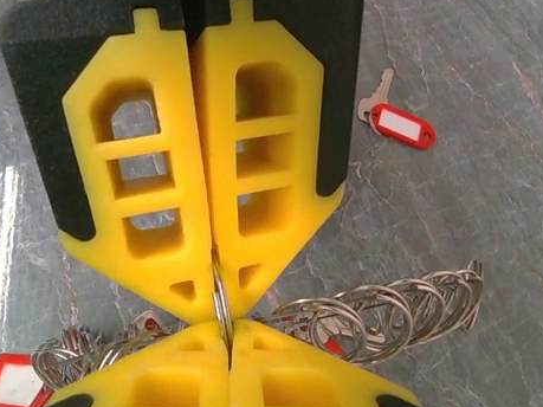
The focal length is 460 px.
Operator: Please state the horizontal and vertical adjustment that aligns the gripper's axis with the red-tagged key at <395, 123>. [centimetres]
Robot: Right 11.1 cm; down 3.7 cm
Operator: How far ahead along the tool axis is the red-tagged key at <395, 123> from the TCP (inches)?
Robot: About 9.0 in
